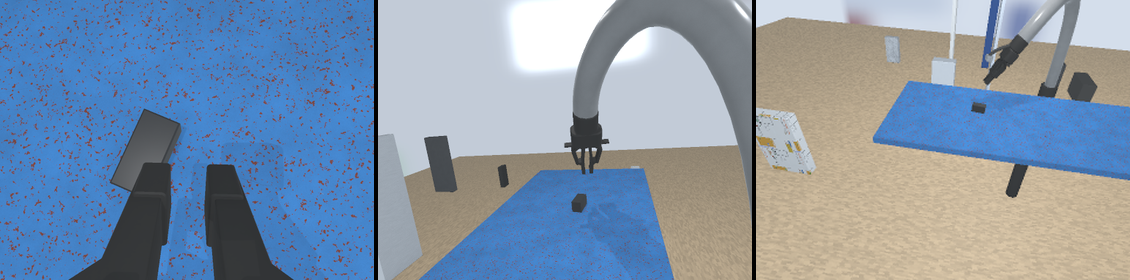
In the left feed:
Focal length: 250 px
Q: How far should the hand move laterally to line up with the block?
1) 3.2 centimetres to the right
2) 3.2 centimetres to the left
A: 2)
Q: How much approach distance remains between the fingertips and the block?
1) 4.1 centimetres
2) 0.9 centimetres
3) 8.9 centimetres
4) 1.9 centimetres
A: 3)
